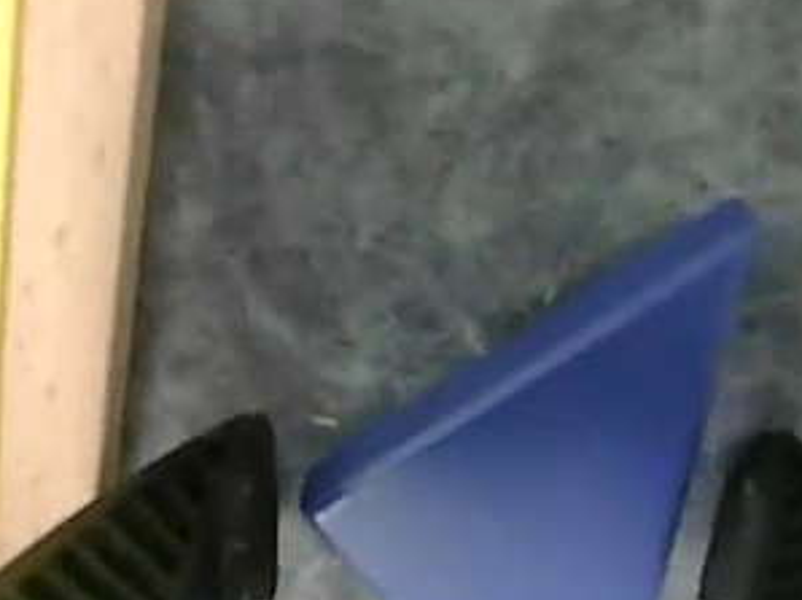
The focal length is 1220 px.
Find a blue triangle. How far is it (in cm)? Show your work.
Pixel: (507, 507)
Opposite edges: (367, 431), (676, 514)
Apparent size = sqrt((676 - 367)**2 + (514 - 431)**2) = 320 px
Physical size ~ 3.3 cm
Depth = focal length * physical size / apparent size = 1220 * 3.3 / 320 = 12.6 cm
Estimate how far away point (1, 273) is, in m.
0.13
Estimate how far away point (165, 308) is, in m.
0.14
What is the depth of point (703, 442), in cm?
13.3
